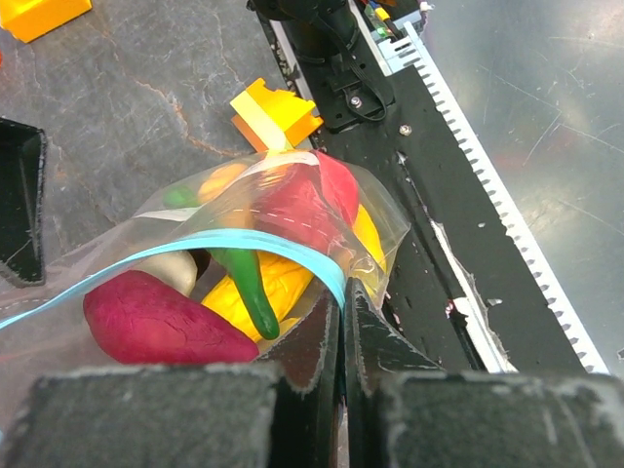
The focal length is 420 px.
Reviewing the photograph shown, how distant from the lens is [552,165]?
0.332 m

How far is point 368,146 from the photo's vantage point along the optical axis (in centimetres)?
38.5

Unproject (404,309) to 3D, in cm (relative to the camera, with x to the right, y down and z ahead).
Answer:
(7.5, 6.1, 33.7)

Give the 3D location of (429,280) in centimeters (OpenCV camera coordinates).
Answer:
(9.6, 3.8, 33.7)

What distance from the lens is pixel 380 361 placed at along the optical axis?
0.077 m

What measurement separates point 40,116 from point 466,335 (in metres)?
0.521

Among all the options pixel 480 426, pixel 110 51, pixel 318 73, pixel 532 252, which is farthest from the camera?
pixel 110 51

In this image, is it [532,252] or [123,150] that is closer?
[532,252]

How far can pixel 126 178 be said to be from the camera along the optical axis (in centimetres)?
45.3

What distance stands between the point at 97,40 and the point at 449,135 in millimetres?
434

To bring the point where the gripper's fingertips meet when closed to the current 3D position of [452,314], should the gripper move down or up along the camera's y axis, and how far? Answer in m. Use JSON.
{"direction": "down", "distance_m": 0.045}

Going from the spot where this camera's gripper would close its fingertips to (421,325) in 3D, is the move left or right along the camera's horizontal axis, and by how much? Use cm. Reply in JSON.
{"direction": "right", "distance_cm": 7.6}

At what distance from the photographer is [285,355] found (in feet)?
0.272

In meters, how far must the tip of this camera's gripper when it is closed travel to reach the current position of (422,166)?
0.243

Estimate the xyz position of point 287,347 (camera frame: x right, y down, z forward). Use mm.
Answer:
(-5, 23, 87)

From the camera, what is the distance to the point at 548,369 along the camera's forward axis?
293 mm

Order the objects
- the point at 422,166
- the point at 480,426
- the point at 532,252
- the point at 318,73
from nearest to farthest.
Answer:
the point at 480,426 → the point at 532,252 → the point at 422,166 → the point at 318,73

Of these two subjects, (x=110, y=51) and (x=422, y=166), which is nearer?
(x=422, y=166)

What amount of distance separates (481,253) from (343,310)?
24.9cm

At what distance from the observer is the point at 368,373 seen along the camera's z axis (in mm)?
70

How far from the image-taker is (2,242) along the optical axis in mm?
208

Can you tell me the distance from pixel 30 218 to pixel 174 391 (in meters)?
0.229

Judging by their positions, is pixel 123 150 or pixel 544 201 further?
pixel 123 150

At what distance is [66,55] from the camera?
532 millimetres

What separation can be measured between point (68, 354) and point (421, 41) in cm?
44.6

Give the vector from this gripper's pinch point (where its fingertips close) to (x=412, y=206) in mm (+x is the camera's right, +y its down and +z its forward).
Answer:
(76, -43, 209)

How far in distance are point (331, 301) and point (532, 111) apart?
32.2 centimetres
